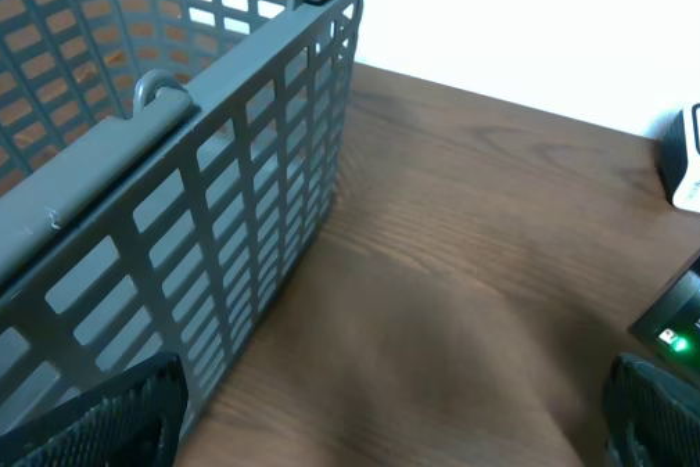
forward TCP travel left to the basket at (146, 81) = 6.5 cm
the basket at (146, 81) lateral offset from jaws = 7.2 cm left
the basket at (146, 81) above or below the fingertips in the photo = above
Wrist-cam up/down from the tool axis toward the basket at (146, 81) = up
